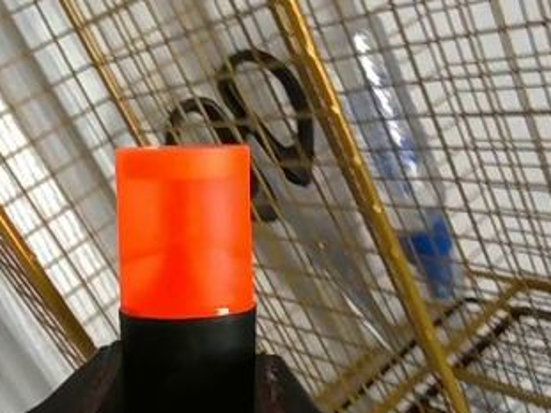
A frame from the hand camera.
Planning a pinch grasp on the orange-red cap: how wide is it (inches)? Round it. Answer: My estimate is 1 inch.
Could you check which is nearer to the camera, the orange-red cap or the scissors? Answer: The orange-red cap is nearer the lens.
